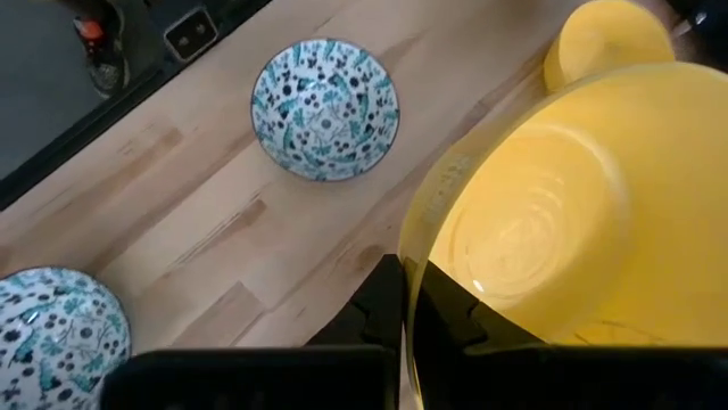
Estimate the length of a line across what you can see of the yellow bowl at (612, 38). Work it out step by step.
Real size ≈ 11.7 cm
Opposite edges: (548, 53), (661, 23)
Size in pixels = √((661 − 548)² + (53 − 23)²) = 117 px
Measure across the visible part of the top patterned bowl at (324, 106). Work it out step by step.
Real size ≈ 12.3 cm
Opposite edges: (251, 110), (398, 110)
Size in pixels = 398 − 251 = 147 px
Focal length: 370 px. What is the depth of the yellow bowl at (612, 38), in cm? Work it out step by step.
Distance from the camera = focal length × real size ÷ size in pixels = 370 × 11.7 ÷ 117 = 37.0 cm
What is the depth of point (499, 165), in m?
0.129
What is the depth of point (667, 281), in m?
0.135
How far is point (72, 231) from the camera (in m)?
0.330
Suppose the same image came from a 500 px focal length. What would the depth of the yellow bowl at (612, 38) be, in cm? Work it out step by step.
Distance from the camera = focal length × real size ÷ size in pixels = 500 × 11.7 ÷ 117 = 50.0 cm
